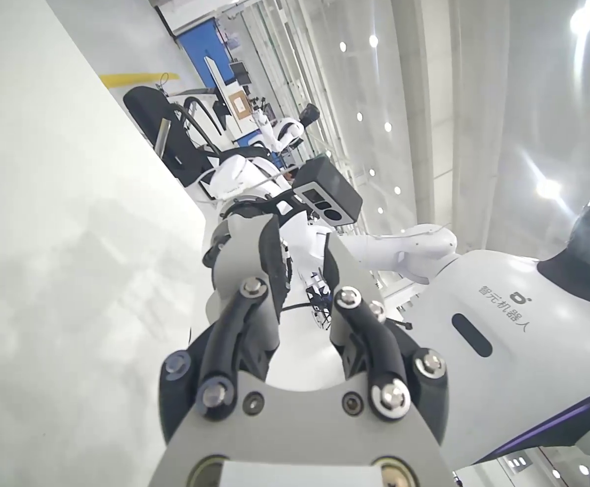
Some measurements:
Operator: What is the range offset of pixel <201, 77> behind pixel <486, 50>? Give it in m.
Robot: 2.66 m
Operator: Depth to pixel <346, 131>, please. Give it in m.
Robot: 5.51 m
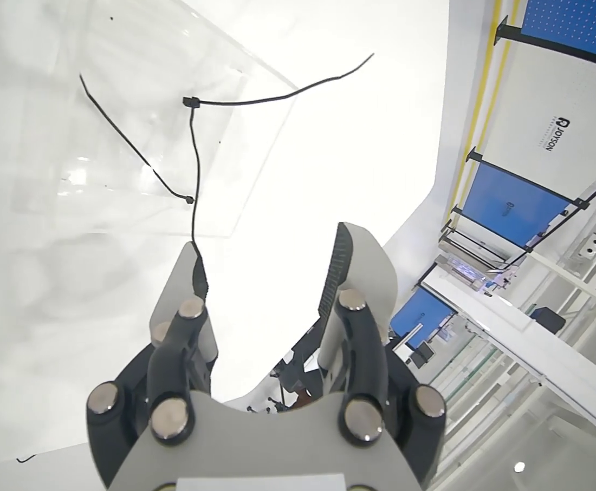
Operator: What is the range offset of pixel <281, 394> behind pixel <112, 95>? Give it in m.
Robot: 2.80 m
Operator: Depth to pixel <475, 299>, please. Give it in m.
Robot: 4.99 m
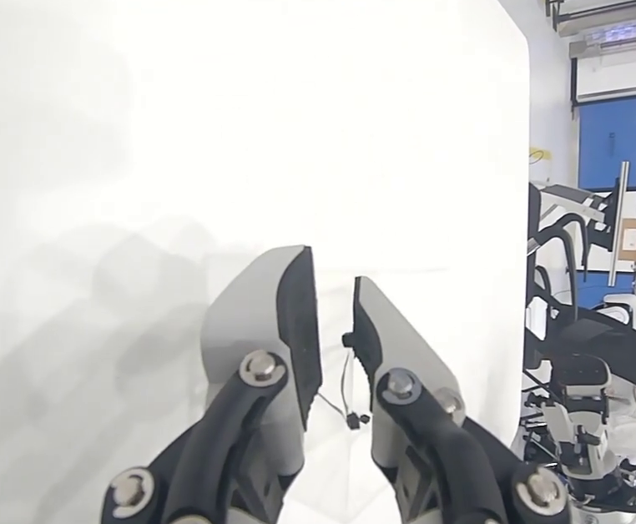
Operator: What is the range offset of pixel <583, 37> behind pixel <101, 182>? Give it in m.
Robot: 4.30 m
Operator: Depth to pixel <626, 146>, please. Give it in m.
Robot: 4.84 m
